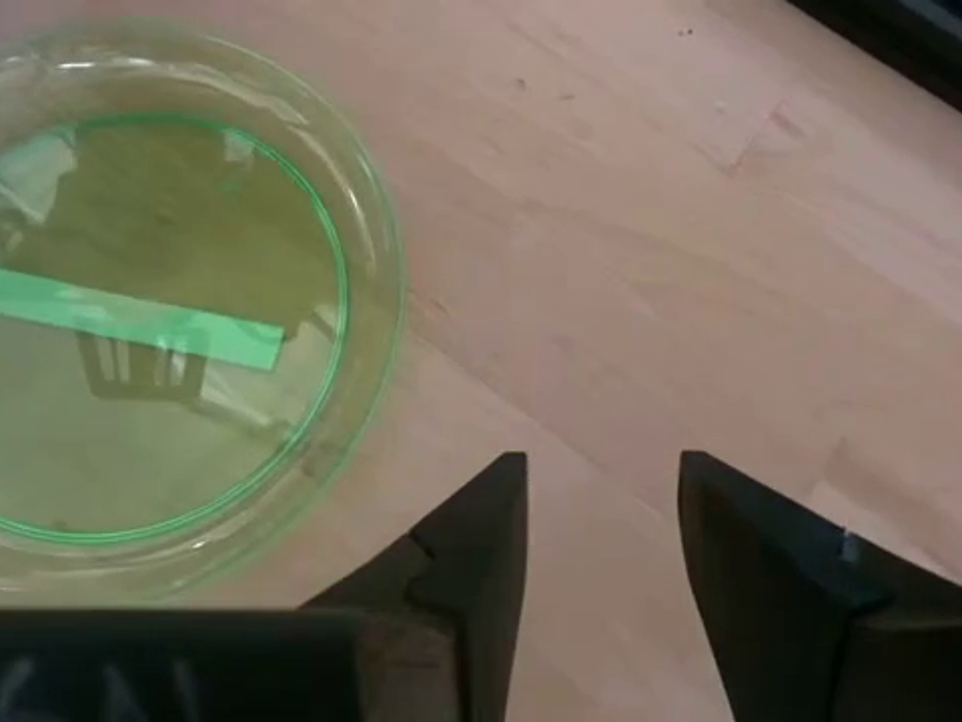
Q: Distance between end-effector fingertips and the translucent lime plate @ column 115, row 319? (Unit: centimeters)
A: 14.6cm
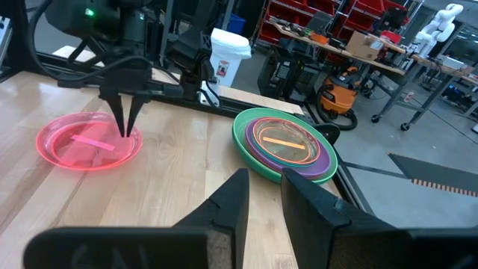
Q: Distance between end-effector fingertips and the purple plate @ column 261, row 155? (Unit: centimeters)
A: 36.4cm
